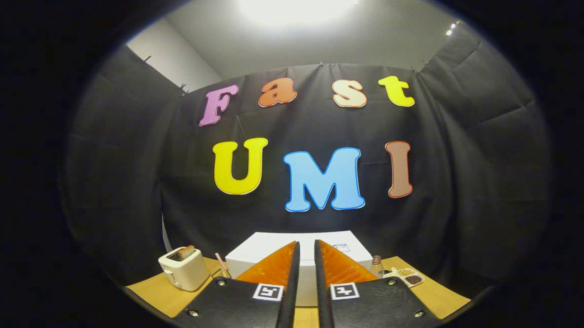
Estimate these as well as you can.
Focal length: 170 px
How much greater is the camera distance to pixel (245, 72) than to pixel (254, 183) (centimeters)? Format: JSON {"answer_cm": 139.7}
Could you estimate how far pixel (390, 101) is from the camera (centimeters)? Format: JSON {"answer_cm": 72.2}
Depth reading at pixel (422, 259) (centimeters)? Format: JSON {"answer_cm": 50.7}
Distance from pixel (387, 182) to pixel (181, 233) (centimeters)? Format: JSON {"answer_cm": 116.0}
Let me know the depth of pixel (181, 233). (in centimeters) Format: JSON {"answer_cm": 74.9}
